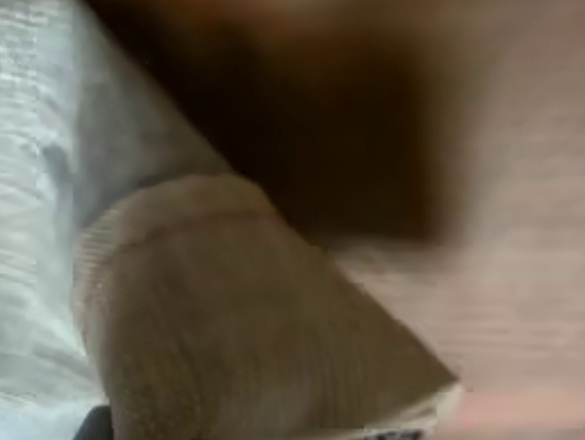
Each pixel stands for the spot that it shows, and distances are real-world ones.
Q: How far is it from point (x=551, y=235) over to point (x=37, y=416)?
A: 12 centimeters
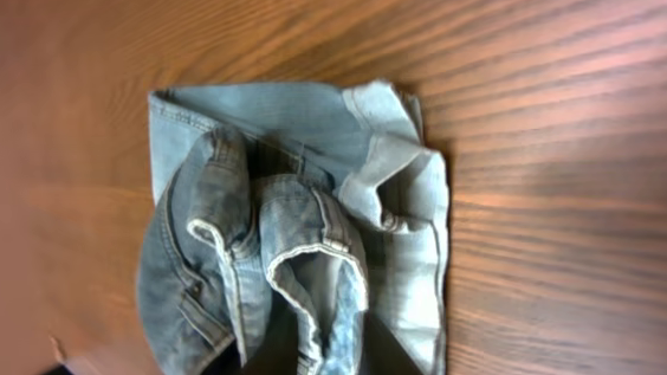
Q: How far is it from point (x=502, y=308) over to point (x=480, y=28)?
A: 14 centimeters
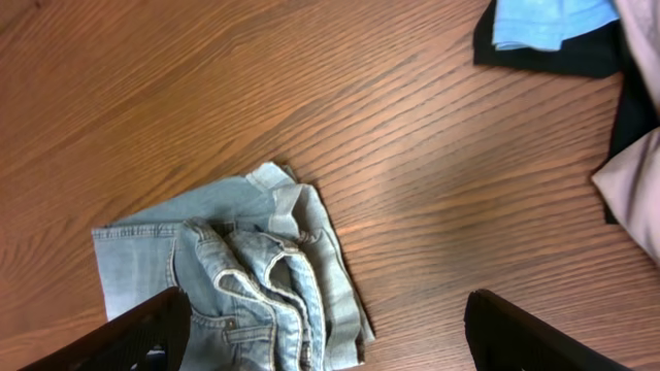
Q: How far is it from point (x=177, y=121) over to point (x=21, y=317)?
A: 39 centimeters
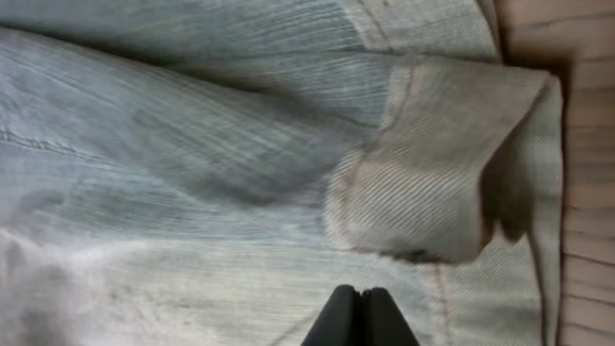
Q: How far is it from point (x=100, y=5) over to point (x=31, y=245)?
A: 14 centimeters
